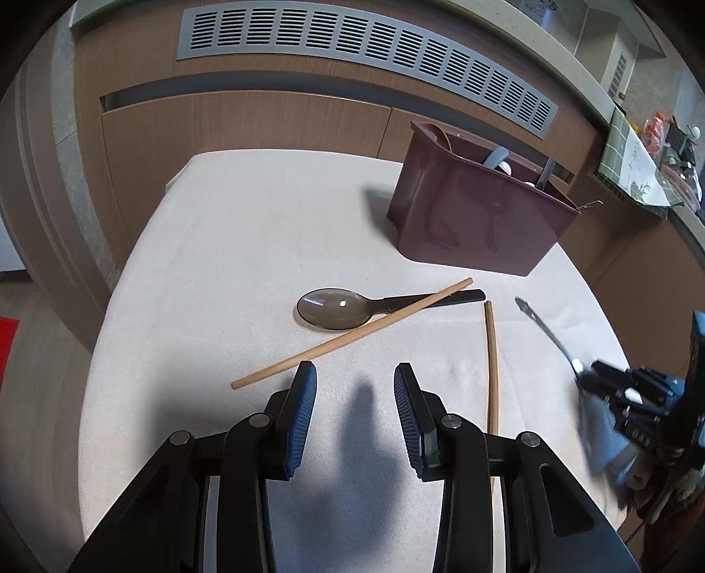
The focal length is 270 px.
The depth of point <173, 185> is 24.2cm.
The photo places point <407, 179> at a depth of 22.2cm.
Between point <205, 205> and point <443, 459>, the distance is 27.3cm.
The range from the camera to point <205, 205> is 22.7cm.
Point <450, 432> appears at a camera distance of 7.3cm.
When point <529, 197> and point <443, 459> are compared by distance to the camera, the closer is point <443, 459>.
